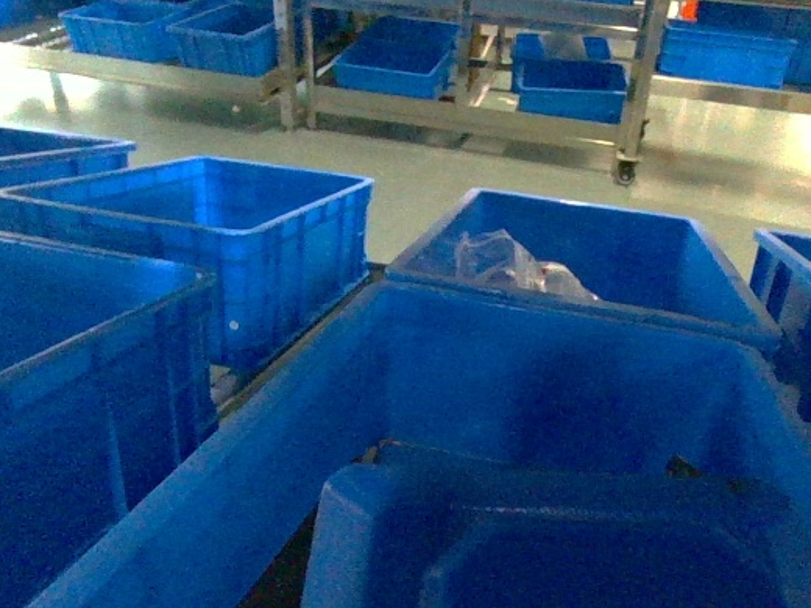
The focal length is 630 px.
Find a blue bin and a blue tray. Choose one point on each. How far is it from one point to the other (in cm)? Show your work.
Blue bin: at (655, 267), depth: about 95.4 cm
Blue tray: at (80, 371), depth: about 39.5 cm
Difference across the image: about 55.0 cm
Depth difference = 95.4 - 39.5 = 55.9 cm
Distance = sqrt(difference across the image^2 + depth difference^2) = sqrt(55.0^2 + 55.9^2) = 78.4 cm
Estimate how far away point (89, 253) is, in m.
0.54
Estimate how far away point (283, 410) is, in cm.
35.9
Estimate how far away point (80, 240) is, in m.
0.67
